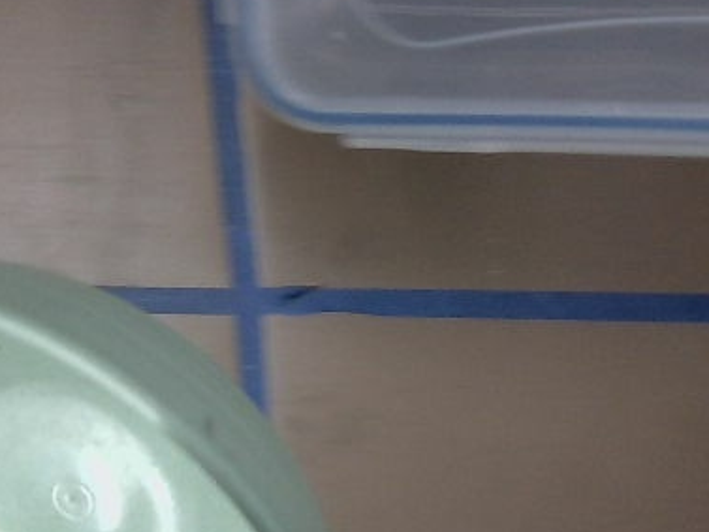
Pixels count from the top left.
Q1. Estimate the camera's range to the spot at pixel column 399, row 245.
1. 15.5cm
2. 28.4cm
A1. 2.

Q2. Who is nearer to the camera, the spot at pixel column 615, row 316 or the spot at pixel column 275, row 23?
1. the spot at pixel column 275, row 23
2. the spot at pixel column 615, row 316
A2. 1.

Q3. From where this photo was taken, how far away is the spot at pixel column 230, row 521?
1. 16.6cm
2. 9.0cm
A3. 1.

Q4. Range to the spot at pixel column 471, row 130?
1. 9.7cm
2. 19.4cm
A4. 2.

Q5. Is the spot at pixel column 68, row 491 nearer the camera than the spot at pixel column 593, row 470 is?
1. Yes
2. No
A5. 1.

